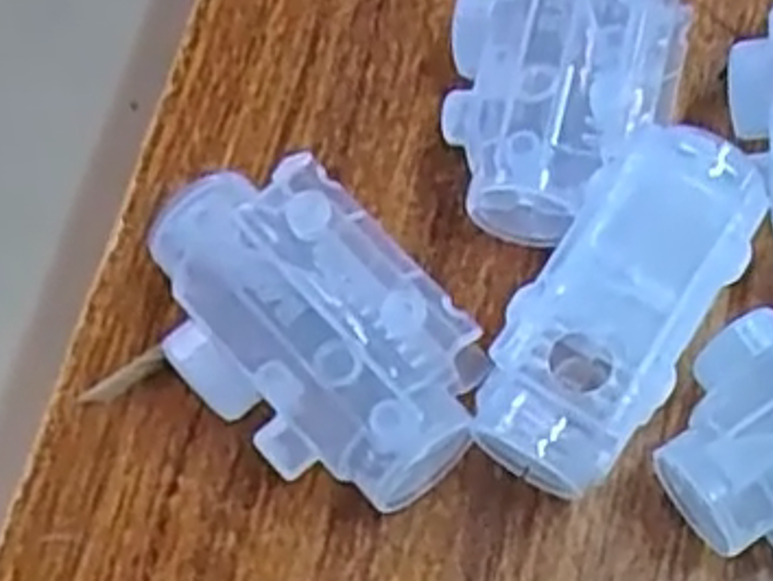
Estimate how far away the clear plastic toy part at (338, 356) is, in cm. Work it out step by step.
Edges: (172, 198), (448, 472)
Physical span: about 7.4 cm
Apparent span = sqrt((448 - 172)^2 + (472 - 198)^2) = 389 px
Focal length: about 1250 px
Distance from the camera = focal length * physical span / apparent span = 1250 * 7.4 / 389 = 23.8 cm
